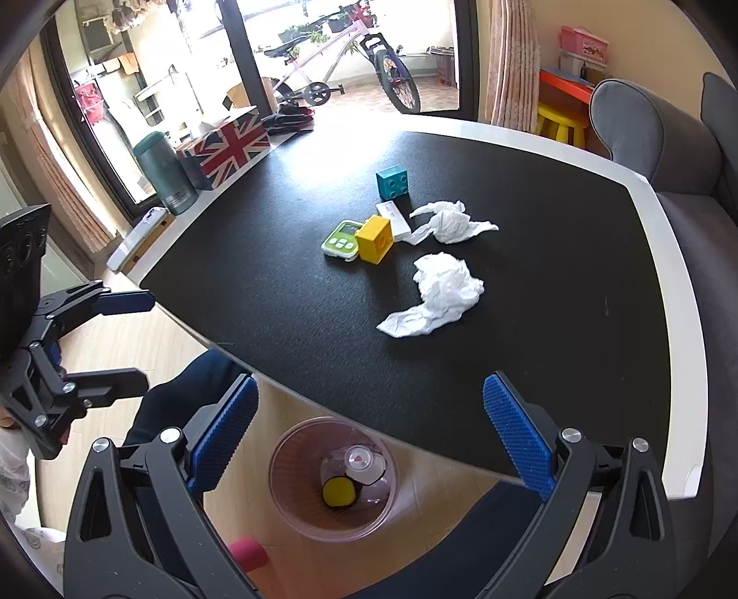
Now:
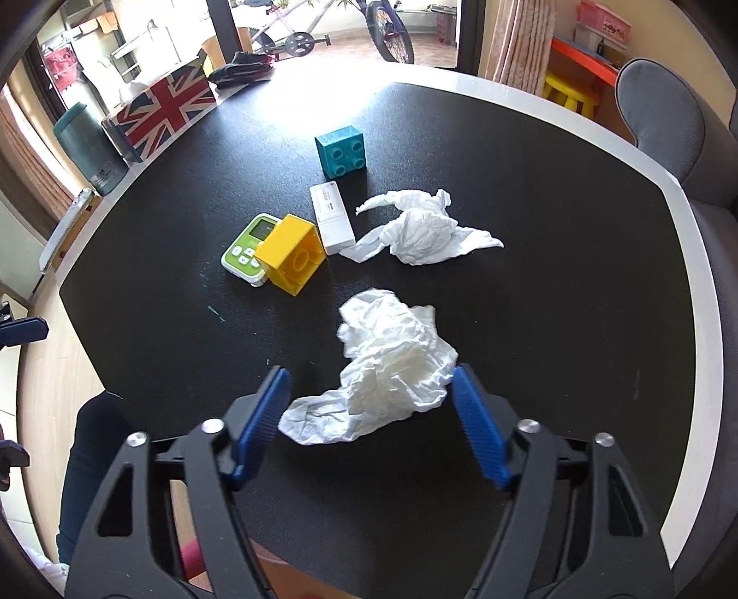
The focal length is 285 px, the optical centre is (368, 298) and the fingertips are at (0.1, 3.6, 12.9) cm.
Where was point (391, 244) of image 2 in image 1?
[434, 230]
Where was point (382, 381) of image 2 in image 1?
[442, 288]
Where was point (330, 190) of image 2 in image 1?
[389, 206]
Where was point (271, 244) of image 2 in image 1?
[366, 230]
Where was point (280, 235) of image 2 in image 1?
[370, 225]
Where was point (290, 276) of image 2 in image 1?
[377, 249]
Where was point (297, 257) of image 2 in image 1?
[380, 239]
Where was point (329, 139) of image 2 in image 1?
[386, 174]
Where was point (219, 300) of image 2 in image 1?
[322, 271]
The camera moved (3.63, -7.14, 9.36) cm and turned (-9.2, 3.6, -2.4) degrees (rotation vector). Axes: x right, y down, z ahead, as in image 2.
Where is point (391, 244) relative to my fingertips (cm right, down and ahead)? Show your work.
Same point in image 1: (434, 230)
Lens distortion: small
Corrected for the turn = (434, 230) rotated by (9.2, -3.6, 2.4) degrees = (422, 183)
Disparity in y = 183 - 244 = -61 px
Pixels from centre = 183 - 298 = -115 px
Depth = (focal length × move down - pixels from centre × move ahead) / disparity = (285 × (-7.14) - (-115) × 9.36) / (-61) = (-2034.9 - (-1076.4)) / (-61) = -958.5 / (-61) = 15.7 cm
Right of the camera = (x - centre x) × depth / focal length = (391 - 368) × 15.7 / 285 = 1.3 cm
Down from the camera = (y - centre y) × depth / focal length = (244 - 298) × 15.7 / 285 = -3.0 cm
Offset = (right, down, depth) - fingertips = (1.3, -3.0, 15.7) - (0.1, 3.6, 12.9) = (1.2, -6.6, 2.8) cm
Between the fingers? no
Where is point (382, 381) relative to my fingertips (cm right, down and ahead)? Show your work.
Same point in image 1: (442, 288)
Lens distortion: small
Corrected for the turn = (442, 288) rotated by (9.2, -3.6, 2.4) degrees = (426, 245)
Disparity in y = 245 - 381 = -136 px
Pixels from centre = 245 - 298 = -53 px
Depth = (focal length × move down - pixels from centre × move ahead) / disparity = (285 × (-7.14) - (-53) × 9.36) / (-136) = (-2034.9 - (-496.08)) / (-136) = -1538.82 / (-136) = 11.3 cm
Right of the camera = (x - centre x) × depth / focal length = (382 - 368) × 11.3 / 285 = 0.6 cm
Down from the camera = (y - centre y) × depth / focal length = (381 - 298) × 11.3 / 285 = 3.3 cm
Offset = (right, down, depth) - fingertips = (0.6, 3.3, 11.3) - (0.1, 3.6, 12.9) = (0.5, -0.3, -1.6) cm
Between the fingers? yes
